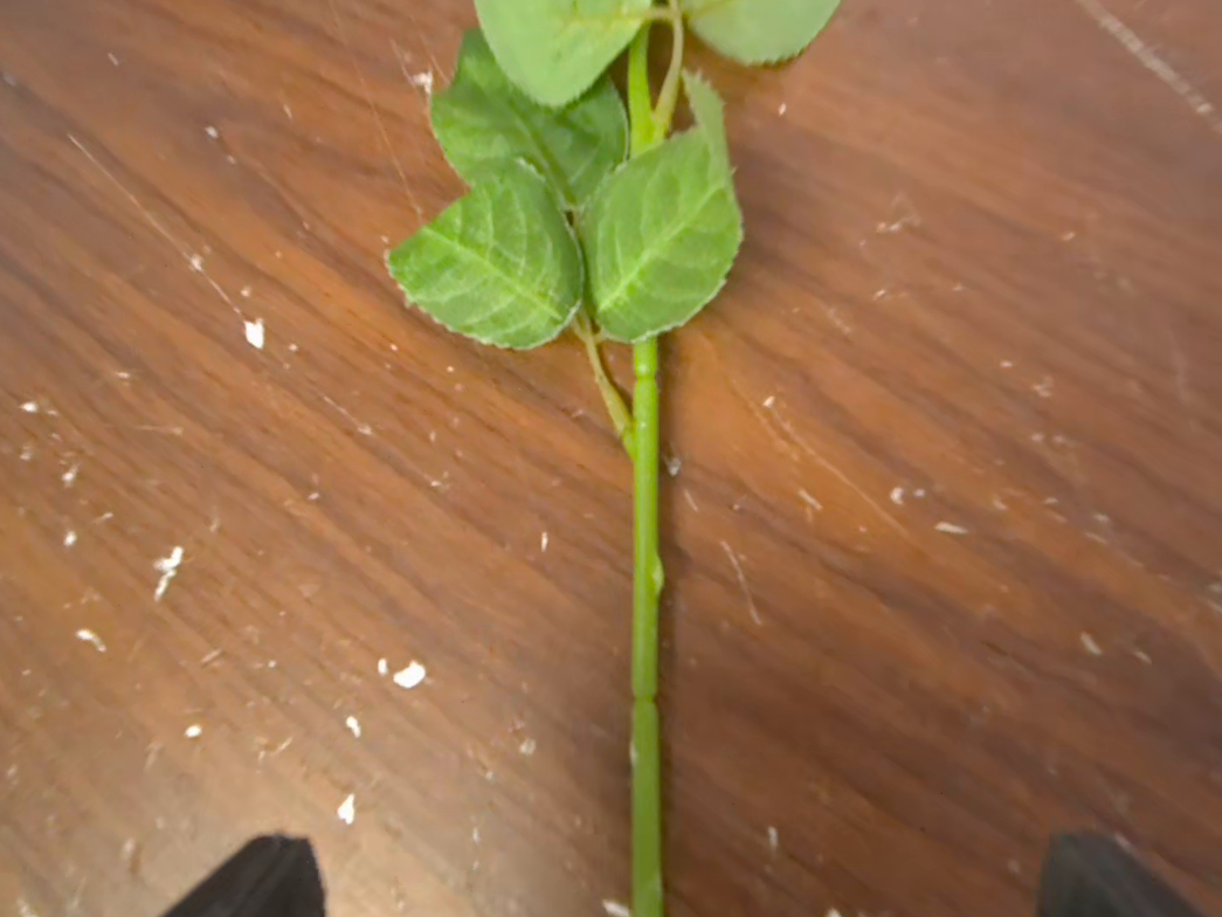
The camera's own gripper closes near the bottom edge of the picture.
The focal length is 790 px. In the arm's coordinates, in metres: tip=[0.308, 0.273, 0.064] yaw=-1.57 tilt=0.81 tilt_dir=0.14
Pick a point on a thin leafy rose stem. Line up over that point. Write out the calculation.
Thin leafy rose stem: pixel (651, 117)
Going straight down, the gripper lands at: (675, 831)
Offset right in the picture ≈ -0.002 m
Offset up in the picture ≈ 0.130 m
Picture right, in the arm's axes = (cos(yaw), sin(yaw)) = (cos(-1.57), sin(-1.57)) = (0.001, -1.000)
Picture up, in the arm's axes = (-sin(yaw), cos(yaw)) = (1.000, 0.001)
Move = offset right · picture right + offset up · picture up = -0.002 · (0.001, -1.000) + 0.130 · (1.000, 0.001) = (0.130, 0.002) m
New position = tip + move = (0.308, 0.273) + (0.130, 0.002) = (0.438, 0.275) m
Distance to move = √(0.130² + 0.002²) = 0.130 m
Lined up before moving (within 0.02 m)? 0.130 ≥ 0.02, so no
